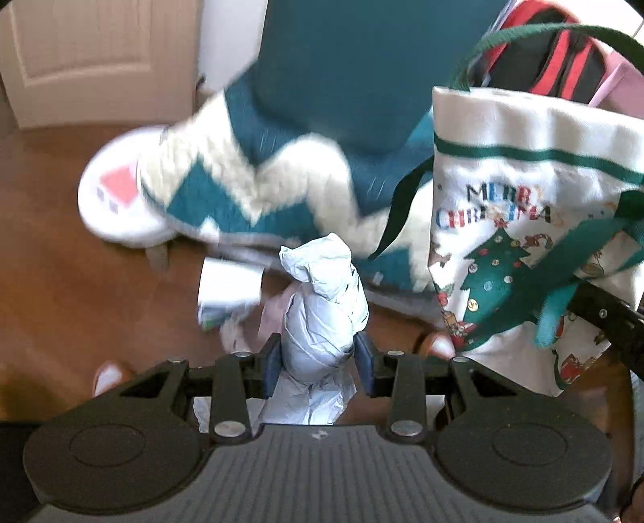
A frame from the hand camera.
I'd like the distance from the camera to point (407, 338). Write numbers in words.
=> six hundred ninety-three millimetres
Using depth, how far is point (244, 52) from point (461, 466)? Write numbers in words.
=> nine hundred nineteen millimetres
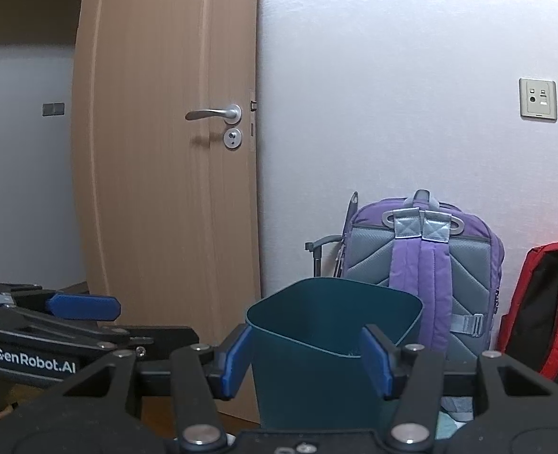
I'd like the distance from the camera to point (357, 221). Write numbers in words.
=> six hundred eighty-three millimetres
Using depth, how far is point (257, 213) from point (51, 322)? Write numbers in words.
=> eight hundred fifty millimetres
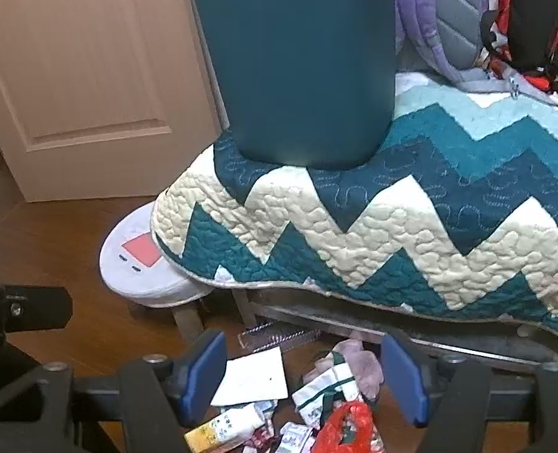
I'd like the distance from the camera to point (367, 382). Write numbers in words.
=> six hundred ninety-six millimetres
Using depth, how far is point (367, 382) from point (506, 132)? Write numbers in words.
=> four hundred forty millimetres
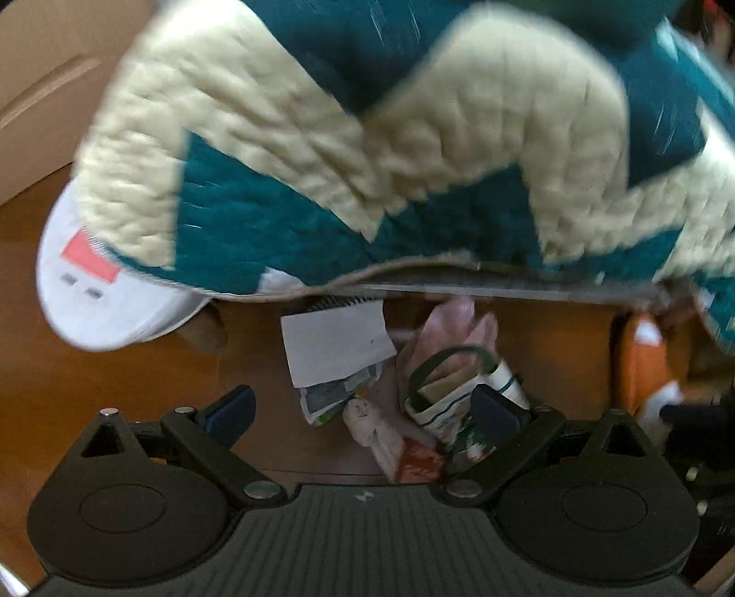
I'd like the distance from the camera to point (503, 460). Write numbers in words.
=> sixty-eight millimetres
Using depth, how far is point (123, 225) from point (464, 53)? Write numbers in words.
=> one hundred ninety-one millimetres
